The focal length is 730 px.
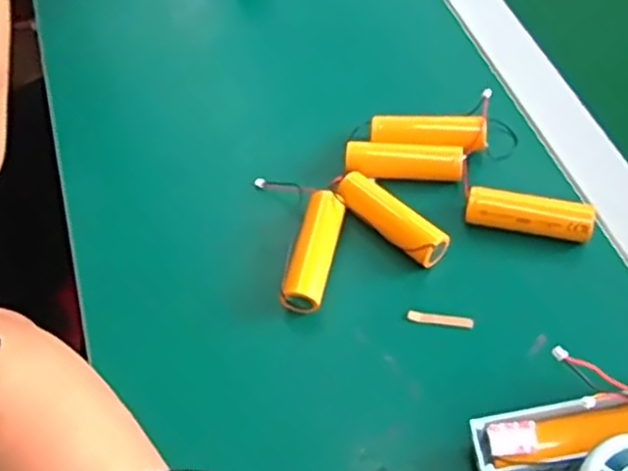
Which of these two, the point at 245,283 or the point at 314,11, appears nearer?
the point at 245,283

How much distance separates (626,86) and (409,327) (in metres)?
1.085

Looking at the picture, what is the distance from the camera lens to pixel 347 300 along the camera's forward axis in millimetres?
409

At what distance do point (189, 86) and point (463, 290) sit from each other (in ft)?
0.827

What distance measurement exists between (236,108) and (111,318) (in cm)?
18.3

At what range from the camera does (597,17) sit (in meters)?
1.282

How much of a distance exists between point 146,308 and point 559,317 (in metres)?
0.228

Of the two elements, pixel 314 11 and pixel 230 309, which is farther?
pixel 314 11

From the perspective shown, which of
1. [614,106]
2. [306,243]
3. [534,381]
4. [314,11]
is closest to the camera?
[534,381]

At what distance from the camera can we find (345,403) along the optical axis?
1.230 ft

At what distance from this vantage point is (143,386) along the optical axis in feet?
1.276

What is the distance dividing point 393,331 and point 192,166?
7.08 inches

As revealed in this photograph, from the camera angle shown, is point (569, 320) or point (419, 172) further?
point (419, 172)

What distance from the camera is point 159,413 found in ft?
1.232

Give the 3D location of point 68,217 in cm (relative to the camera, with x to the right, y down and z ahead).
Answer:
(-15.0, -1.1, 45.8)

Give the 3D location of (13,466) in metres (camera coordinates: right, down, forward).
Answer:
(-0.120, 0.093, 0.302)

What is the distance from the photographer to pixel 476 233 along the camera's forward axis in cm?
42.5

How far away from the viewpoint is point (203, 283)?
0.425 meters

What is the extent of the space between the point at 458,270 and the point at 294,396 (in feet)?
0.380

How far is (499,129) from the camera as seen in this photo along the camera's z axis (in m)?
0.465

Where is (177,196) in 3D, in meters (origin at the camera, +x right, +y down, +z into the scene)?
(-0.085, -0.025, 0.467)

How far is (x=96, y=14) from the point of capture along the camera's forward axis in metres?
0.568

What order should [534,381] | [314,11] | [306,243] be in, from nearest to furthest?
[534,381]
[306,243]
[314,11]
